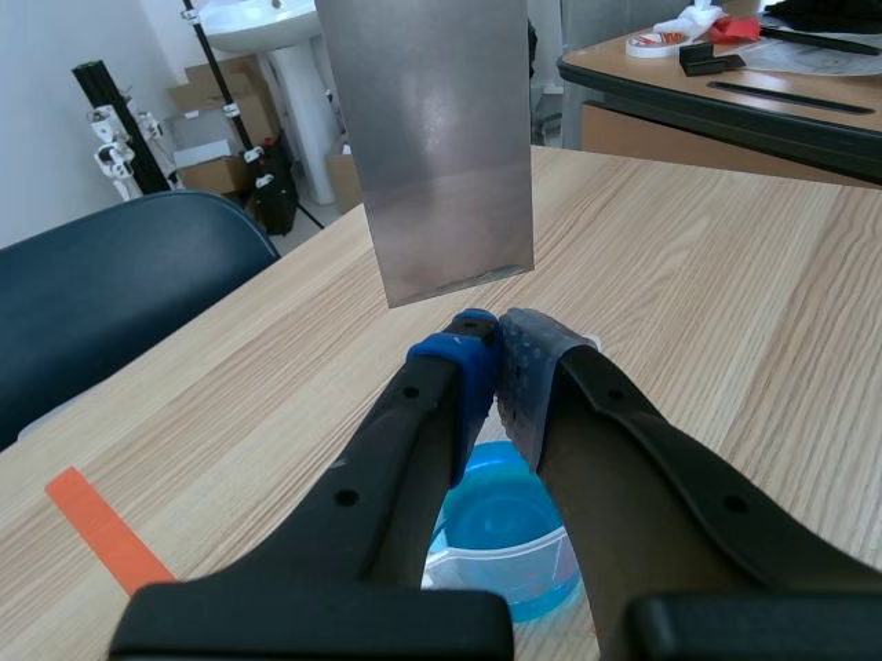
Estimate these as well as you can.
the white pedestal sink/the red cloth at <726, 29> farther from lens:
The white pedestal sink
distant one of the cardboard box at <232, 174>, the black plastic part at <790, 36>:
The cardboard box
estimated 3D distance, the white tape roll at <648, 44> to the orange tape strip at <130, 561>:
82.9 centimeters
